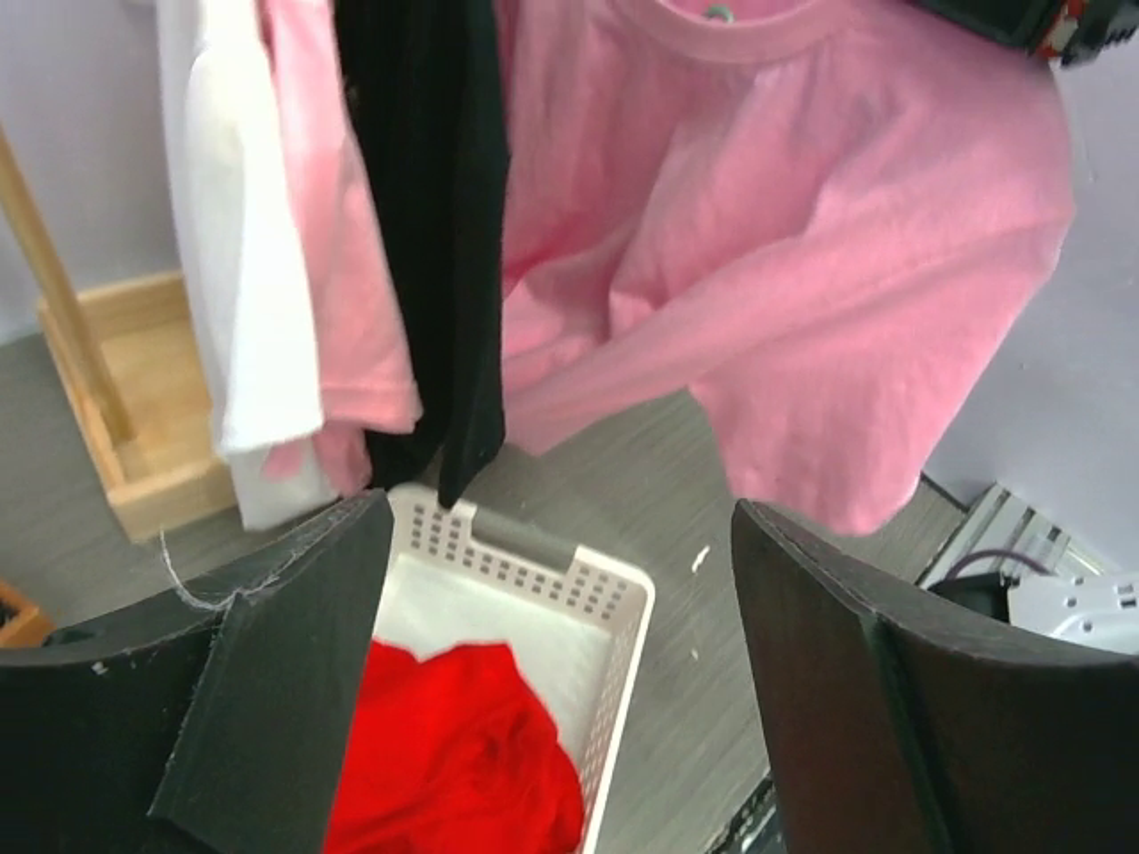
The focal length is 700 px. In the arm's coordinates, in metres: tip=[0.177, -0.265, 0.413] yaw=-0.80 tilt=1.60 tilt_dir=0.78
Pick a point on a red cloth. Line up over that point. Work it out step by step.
Red cloth: at (456, 764)
Spot straight below the gripper: (458, 817)
Error right in the picture ≈ -0.003 m
Error up in the picture ≈ 0.024 m
Picture right, in the arm's axes = (cos(yaw), sin(yaw)) = (cos(-0.80), sin(-0.80)) = (0.697, -0.717)
Picture up, in the arm's axes = (-sin(yaw), cos(yaw)) = (0.717, 0.697)
Move = error right · picture right + error up · picture up = -0.003 · (0.697, -0.717) + 0.024 · (0.717, 0.697) = (0.015, 0.019) m
Goal = tip + move = (0.177, -0.265) + (0.015, 0.019) = (0.192, -0.246) m
Length of the move = √(0.015² + 0.019²) = 0.024 m
Lined up to begin with (within 0.02 m)? 0.024 ≥ 0.02, so no
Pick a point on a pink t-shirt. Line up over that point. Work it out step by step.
Pink t-shirt: at (792, 214)
Spot straight below the gripper: (458, 817)
Error right in the picture ≈ 0.143 m
Error up in the picture ≈ 0.264 m
Picture right, in the arm's axes = (cos(yaw), sin(yaw)) = (cos(-0.80), sin(-0.80)) = (0.697, -0.717)
Picture up, in the arm's axes = (-sin(yaw), cos(yaw)) = (0.717, 0.697)
Move = error right · picture right + error up · picture up = 0.143 · (0.697, -0.717) + 0.264 · (0.717, 0.697) = (0.289, 0.081) m
Goal = tip + move = (0.177, -0.265) + (0.289, 0.081) = (0.466, -0.184) m
Length of the move = √(0.289² + 0.081²) = 0.300 m
Lined up to begin with (within 0.02 m)? 0.300 ≥ 0.02, so no
